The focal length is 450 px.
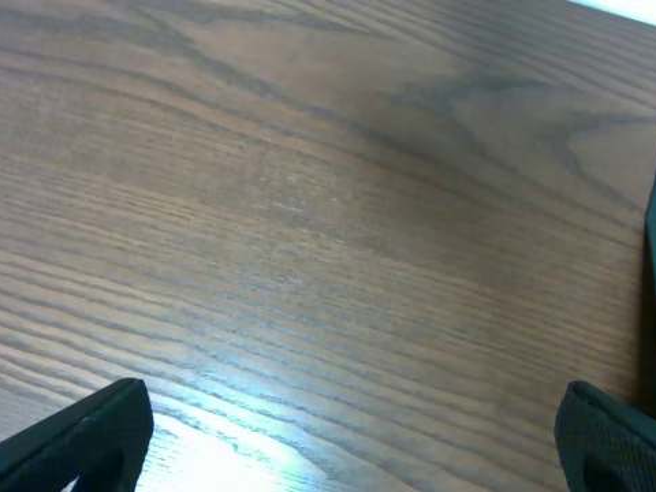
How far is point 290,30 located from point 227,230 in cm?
14.4

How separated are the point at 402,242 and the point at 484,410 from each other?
0.389ft

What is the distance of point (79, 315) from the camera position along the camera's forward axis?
285 millimetres

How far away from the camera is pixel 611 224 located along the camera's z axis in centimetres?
28.8

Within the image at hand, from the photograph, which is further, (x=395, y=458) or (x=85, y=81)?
(x=85, y=81)

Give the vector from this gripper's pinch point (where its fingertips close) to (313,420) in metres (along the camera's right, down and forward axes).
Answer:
(-0.013, 0.075, 0.181)

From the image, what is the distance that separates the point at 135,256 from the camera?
0.29 m

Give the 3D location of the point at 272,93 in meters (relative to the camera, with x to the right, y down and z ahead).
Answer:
(-0.037, -0.102, 0.301)

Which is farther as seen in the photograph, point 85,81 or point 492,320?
point 85,81

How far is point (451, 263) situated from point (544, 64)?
0.513 ft

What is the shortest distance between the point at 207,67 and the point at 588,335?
1.015 ft

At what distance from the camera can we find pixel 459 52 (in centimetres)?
30.4

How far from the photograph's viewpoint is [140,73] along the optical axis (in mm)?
303

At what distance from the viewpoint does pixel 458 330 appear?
28.1cm

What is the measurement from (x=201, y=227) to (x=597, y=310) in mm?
265

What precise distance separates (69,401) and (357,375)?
17.8 centimetres

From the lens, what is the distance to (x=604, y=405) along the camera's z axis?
0.254ft

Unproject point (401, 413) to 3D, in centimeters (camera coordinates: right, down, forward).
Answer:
(4.6, 10.5, 27.6)

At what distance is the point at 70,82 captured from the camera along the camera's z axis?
30.3 cm

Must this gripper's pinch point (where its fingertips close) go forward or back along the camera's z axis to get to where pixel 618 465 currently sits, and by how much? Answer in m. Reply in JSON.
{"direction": "back", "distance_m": 0.023}

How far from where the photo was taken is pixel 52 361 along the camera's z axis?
28.2 cm

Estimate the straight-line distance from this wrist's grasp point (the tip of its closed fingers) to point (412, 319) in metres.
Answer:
0.19

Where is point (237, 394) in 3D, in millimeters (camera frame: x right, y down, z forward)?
(-56, 92, 278)

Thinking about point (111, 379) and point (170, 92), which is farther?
point (170, 92)

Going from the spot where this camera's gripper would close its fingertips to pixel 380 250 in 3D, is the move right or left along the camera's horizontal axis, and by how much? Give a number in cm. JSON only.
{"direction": "right", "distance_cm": 3.1}
